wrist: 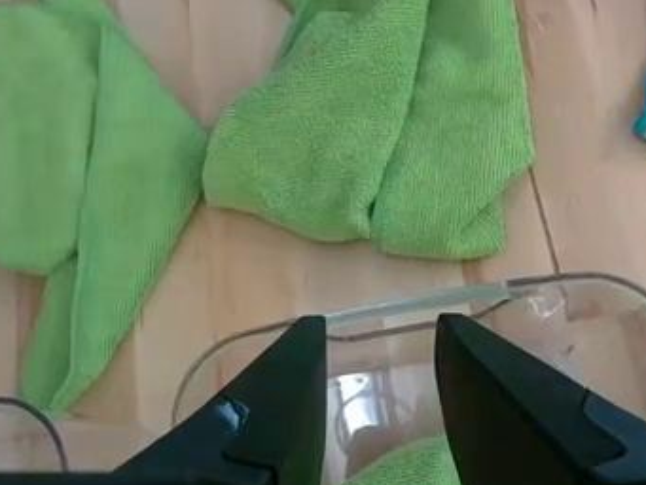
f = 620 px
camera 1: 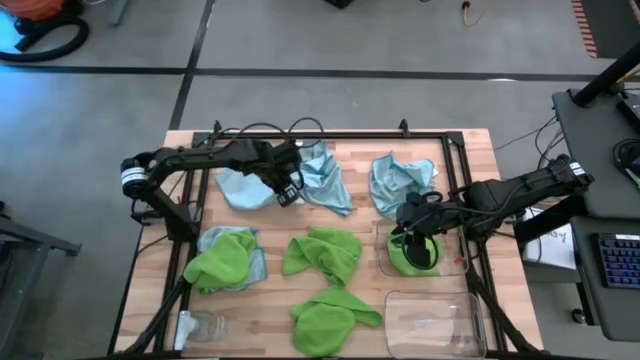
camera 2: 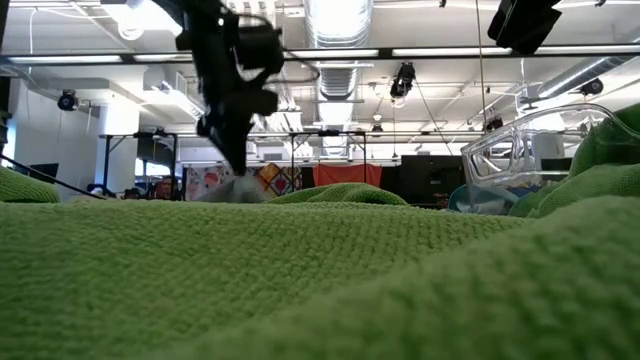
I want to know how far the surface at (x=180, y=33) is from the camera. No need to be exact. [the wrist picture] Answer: Around 38cm.
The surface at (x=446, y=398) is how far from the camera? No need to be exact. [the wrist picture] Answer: Around 10cm.
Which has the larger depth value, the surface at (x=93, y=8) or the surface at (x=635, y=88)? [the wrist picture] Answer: The surface at (x=93, y=8).
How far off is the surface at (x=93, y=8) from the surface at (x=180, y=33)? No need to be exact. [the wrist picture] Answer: Around 5cm.
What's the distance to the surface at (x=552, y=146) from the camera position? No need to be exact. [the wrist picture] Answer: Around 32cm.
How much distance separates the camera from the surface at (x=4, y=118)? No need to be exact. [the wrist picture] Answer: Around 35cm.
